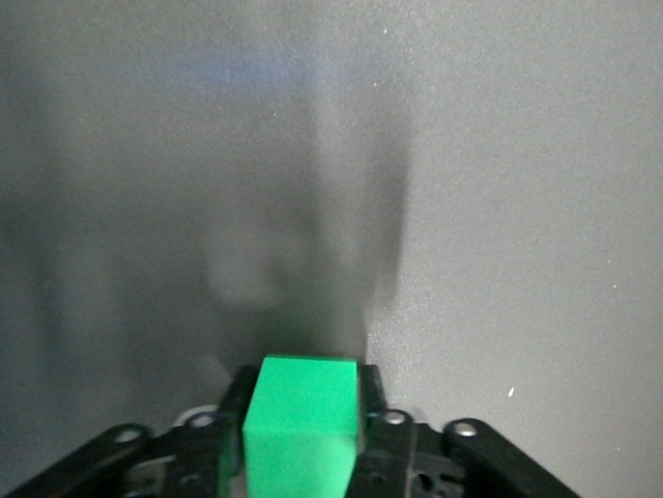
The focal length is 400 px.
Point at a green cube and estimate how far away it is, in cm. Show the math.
Pixel: (300, 430)
Opposite edges: (243, 426), (357, 426)
Size in the image = 357 − 243 = 114 px
Physical size ≈ 3.4 cm
Distance = focal length × physical size / size in the image = 400 × 3.4 / 114 = 11.9 cm
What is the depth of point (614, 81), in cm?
13.9
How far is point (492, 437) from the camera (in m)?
0.106
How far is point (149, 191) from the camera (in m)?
0.137
